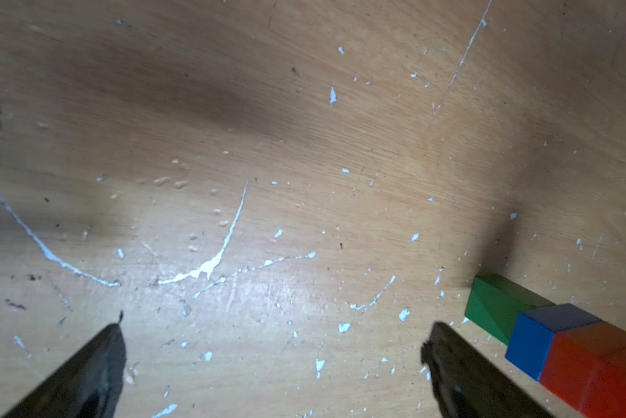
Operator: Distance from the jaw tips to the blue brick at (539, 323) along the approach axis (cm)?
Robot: 6.2 cm.
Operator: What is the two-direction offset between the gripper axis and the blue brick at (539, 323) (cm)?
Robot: Right by 16.4 cm, down by 7.6 cm.
